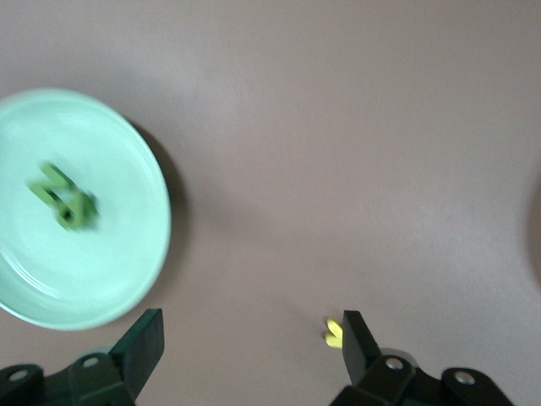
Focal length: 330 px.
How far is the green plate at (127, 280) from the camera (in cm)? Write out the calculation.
Actual span ≈ 19.4 cm
Edge pixels: (85, 96), (85, 328)
Span in pixels = 328 - 96 = 232 px
Depth = focal length * actual span / span in pixels = 330 * 19.4 / 232 = 27.6 cm
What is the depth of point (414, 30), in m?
0.262
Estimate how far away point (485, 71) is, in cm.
26.0
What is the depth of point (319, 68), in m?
0.271
